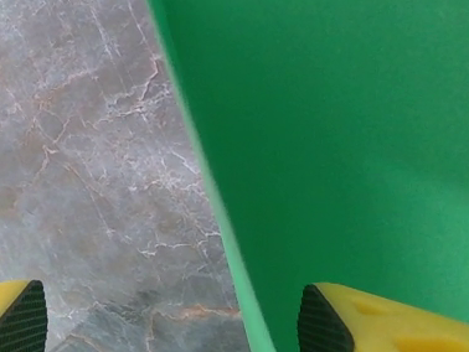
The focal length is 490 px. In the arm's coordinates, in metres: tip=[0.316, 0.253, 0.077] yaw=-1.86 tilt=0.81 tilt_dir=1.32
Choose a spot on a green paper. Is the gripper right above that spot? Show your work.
Green paper: at (360, 36)
Where the gripper would land: (322, 187)
Gap right in the picture ≈ 0.001 m
Gap up in the picture ≈ 0.041 m
Picture right, in the arm's axes = (cos(yaw), sin(yaw)) = (cos(-1.86), sin(-1.86)) = (-0.285, -0.958)
Picture up, in the arm's axes = (-sin(yaw), cos(yaw)) = (0.958, -0.285)
Move = gap right × picture right + gap up × picture up = 0.001 × (-0.285, -0.958) + 0.041 × (0.958, -0.285) = (0.039, -0.013) m
Goal = tip + move = (0.316, 0.253) + (0.039, -0.013) = (0.355, 0.240) m
Distance to move = √(0.039² + (-0.013)²) = 0.041 m
Lined up (within 0.02 m)? 0.041 ≥ 0.02, so no
